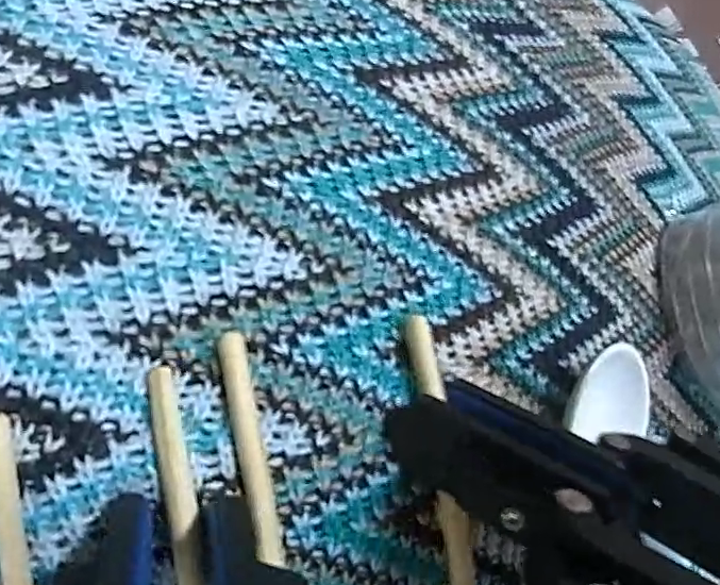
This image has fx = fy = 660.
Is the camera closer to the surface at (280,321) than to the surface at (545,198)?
Yes

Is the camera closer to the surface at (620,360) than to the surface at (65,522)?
No

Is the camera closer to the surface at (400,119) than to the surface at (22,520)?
No

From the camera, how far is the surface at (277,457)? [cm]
13.2

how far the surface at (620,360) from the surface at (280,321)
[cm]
11.0

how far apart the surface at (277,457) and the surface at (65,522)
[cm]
4.6

